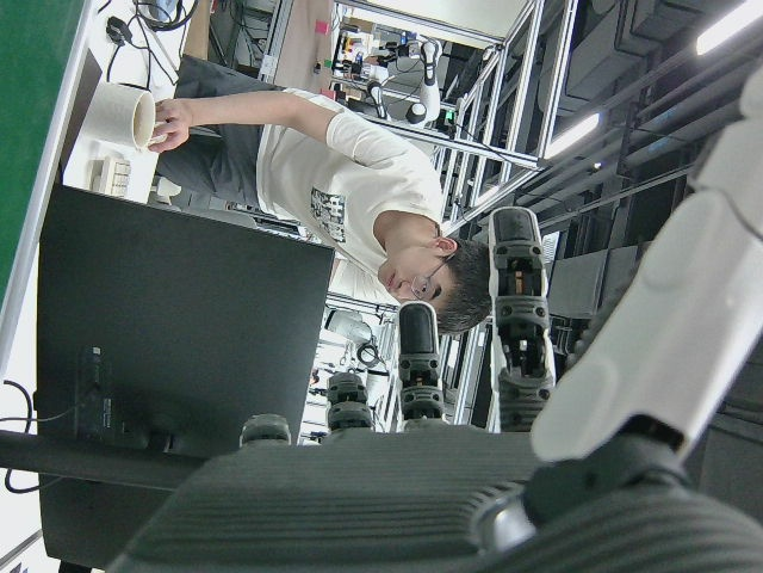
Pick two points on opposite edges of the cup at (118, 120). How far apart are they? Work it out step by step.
True span ≈ 8.4 cm
Opposite edges: (113, 143), (127, 87)
Apparent span = √((127 − 113)² + (143 − 87)²) = 58 px
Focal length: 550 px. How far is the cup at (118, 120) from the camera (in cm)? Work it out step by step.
Distance = focal length × true span / apparent span = 550 × 8.4 / 58 = 79.7 cm
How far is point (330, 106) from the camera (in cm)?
138.6
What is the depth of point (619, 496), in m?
0.072
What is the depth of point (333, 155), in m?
1.456
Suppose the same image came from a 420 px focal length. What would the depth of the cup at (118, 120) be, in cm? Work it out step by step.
Distance = focal length × true span / apparent span = 420 × 8.4 / 58 = 60.8 cm
